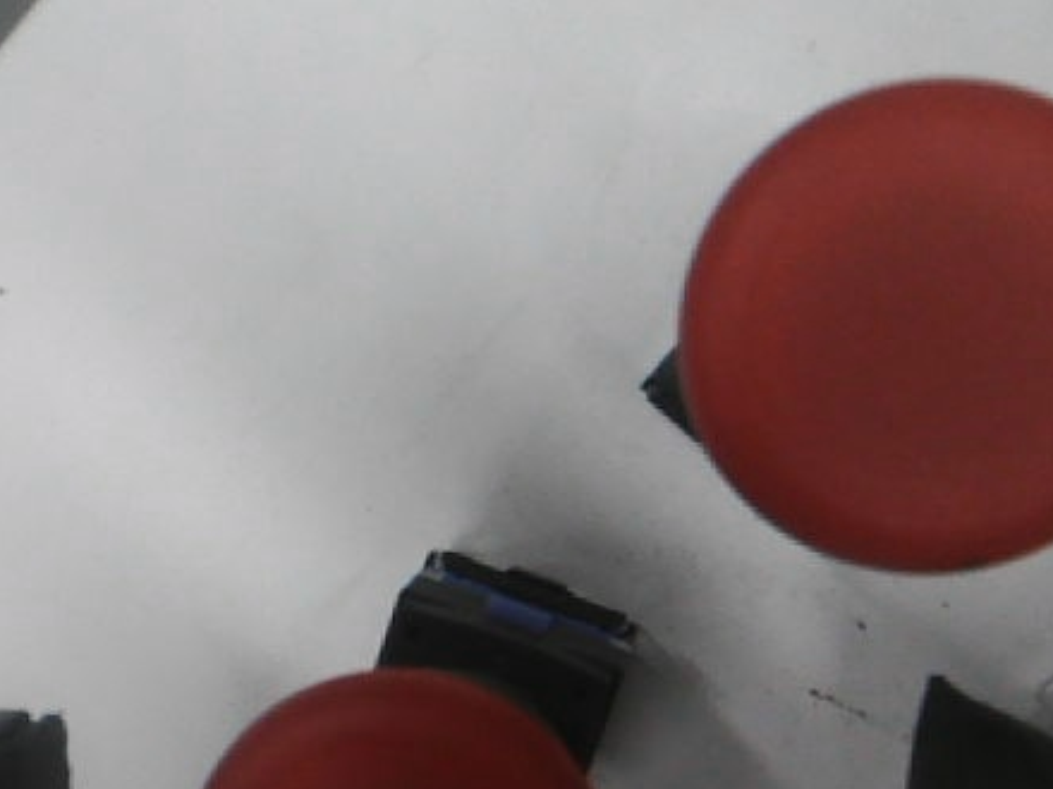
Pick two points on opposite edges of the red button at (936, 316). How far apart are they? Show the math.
Physical size ≈ 3.7 cm
Edges: (936, 82), (936, 570)
Size in pixels = 570 - 82 = 488 px
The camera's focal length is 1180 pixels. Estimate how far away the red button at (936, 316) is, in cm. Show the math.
Distance from the camera = focal length * physical size / size in pixels = 1180 * 3.7 / 488 = 8.9 cm
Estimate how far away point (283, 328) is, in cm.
17.5
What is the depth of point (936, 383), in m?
0.091
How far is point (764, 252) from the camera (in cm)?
9.3
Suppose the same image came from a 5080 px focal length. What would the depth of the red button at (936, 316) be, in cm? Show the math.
Distance from the camera = focal length * physical size / size in pixels = 5080 * 3.7 / 488 = 38.5 cm
